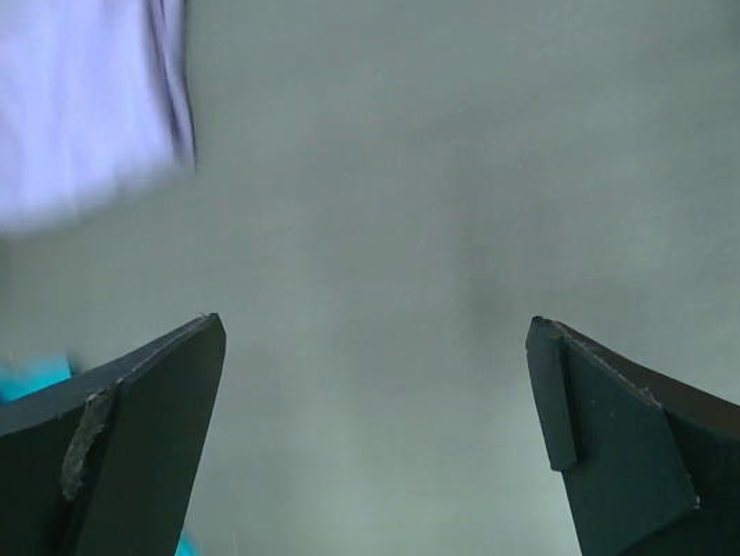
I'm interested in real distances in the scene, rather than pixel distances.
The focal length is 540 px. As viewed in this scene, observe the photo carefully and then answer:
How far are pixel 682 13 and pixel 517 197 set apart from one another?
5.42 inches

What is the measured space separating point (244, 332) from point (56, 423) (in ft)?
1.125

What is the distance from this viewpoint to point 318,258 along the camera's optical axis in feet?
1.290

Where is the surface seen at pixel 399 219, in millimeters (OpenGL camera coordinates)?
(20, 39, -367)

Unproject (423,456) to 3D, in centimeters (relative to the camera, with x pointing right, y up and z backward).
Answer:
(3.4, -11.3, -34.4)

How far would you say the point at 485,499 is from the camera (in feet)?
1.065

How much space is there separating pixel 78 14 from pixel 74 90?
6.8 cm

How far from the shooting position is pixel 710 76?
0.289 m

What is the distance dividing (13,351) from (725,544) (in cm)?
62.1

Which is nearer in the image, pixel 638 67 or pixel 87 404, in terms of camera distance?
pixel 87 404

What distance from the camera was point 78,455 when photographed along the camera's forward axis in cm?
8.3

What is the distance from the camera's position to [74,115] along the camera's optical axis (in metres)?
0.493

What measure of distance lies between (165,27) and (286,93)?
141 mm

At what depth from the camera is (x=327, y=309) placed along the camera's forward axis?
1.265 feet

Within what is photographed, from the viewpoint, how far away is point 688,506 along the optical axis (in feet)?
0.245

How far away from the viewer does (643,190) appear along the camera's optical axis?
11.80 inches

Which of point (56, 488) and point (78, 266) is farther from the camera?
point (78, 266)

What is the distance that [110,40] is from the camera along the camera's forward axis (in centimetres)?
47.2

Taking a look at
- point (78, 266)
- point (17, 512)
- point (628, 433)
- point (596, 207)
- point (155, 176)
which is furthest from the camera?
point (78, 266)

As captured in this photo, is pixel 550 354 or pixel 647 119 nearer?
pixel 550 354

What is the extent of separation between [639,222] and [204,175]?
1.082 feet

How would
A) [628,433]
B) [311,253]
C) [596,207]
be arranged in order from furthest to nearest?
[311,253]
[596,207]
[628,433]

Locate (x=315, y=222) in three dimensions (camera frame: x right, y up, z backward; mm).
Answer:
(-40, 41, -397)
